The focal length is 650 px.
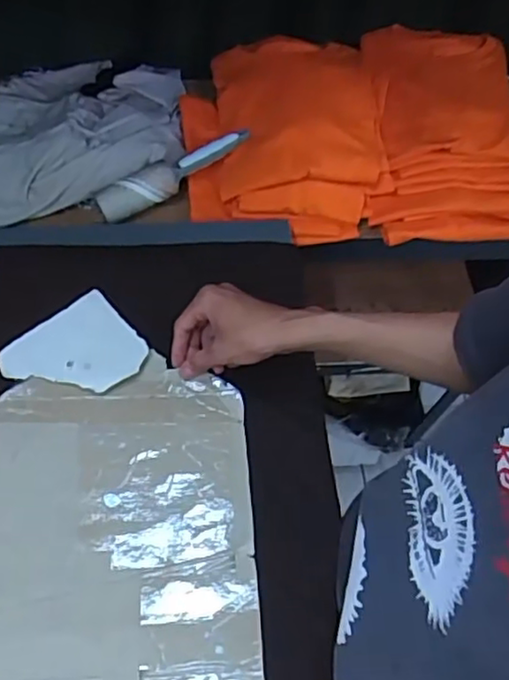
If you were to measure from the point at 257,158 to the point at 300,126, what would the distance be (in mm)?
68

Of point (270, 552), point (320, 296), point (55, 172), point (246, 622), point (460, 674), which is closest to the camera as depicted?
point (460, 674)

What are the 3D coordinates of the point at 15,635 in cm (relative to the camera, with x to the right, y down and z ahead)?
(-20.5, 25.3, 55.2)

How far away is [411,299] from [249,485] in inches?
30.16

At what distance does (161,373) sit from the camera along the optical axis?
0.683 metres

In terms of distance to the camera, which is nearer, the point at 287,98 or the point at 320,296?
the point at 287,98

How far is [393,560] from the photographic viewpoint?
45.0 cm

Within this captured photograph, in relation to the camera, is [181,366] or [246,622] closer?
[246,622]

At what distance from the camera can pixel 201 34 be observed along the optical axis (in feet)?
2.813

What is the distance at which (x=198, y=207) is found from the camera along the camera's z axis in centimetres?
87.0

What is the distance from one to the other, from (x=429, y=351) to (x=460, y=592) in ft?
0.761

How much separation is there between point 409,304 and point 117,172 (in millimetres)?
695

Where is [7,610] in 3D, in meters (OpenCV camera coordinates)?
(-0.215, 0.235, 0.560)

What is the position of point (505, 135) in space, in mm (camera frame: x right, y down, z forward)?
(320, -261, 854)

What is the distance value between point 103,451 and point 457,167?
57.1 cm

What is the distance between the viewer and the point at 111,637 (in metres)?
0.563

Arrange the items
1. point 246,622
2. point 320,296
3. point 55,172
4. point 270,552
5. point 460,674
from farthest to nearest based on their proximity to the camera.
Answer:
point 320,296
point 55,172
point 270,552
point 246,622
point 460,674

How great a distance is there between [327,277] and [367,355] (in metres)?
0.663

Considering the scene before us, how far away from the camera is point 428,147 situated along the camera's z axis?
87.0 centimetres

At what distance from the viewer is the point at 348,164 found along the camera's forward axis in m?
0.832

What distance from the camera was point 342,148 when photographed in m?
0.834

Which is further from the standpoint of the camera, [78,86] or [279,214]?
[78,86]

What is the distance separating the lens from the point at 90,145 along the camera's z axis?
0.846 meters
